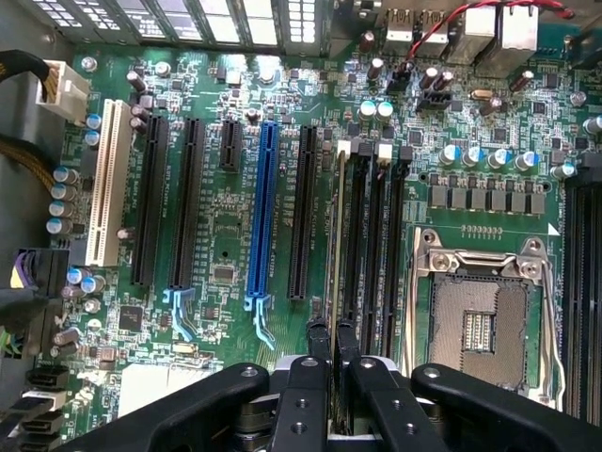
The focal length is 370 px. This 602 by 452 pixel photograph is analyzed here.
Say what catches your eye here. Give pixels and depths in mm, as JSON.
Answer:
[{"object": "ram", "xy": [333, 235], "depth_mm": 195}, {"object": "motherboard", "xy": [226, 274], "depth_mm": 196}, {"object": "CPU socket", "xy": [476, 326], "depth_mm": 190}]

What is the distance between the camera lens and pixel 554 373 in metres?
0.188

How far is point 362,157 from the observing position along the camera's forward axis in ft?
0.603

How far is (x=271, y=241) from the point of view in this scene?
197mm

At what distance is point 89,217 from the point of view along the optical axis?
0.654ft

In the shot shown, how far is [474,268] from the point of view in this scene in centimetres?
19.2

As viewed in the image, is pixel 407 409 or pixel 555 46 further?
pixel 555 46

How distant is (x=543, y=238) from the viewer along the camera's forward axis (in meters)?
0.194

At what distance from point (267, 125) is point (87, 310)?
13.6 cm

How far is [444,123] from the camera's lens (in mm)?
200

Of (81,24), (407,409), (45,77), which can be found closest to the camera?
(407,409)

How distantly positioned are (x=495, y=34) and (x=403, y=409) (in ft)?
0.586

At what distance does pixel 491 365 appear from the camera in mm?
188

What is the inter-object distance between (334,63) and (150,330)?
17.5cm

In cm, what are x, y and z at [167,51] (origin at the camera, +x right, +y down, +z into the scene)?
(-7.4, -10.0, 20.5)

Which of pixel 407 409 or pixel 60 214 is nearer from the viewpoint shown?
pixel 407 409

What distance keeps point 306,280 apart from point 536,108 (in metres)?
0.156

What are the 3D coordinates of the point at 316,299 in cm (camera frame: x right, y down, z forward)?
(0.8, 3.6, 19.4)
